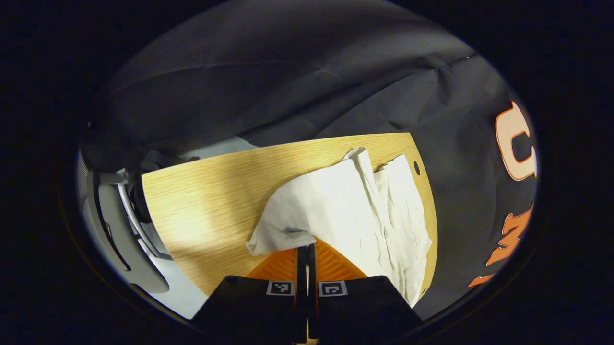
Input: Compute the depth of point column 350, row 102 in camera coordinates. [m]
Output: 0.480 meters
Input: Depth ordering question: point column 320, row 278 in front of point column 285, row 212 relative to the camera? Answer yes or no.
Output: yes
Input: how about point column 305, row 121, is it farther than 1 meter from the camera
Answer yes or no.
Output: no
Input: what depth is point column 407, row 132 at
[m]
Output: 0.462 meters
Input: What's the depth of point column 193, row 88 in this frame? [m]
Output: 0.288 meters
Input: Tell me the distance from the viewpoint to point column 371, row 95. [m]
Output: 0.425 meters
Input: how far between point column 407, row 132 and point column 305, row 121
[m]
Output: 0.414 meters
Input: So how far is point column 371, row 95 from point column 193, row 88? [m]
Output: 0.573 meters
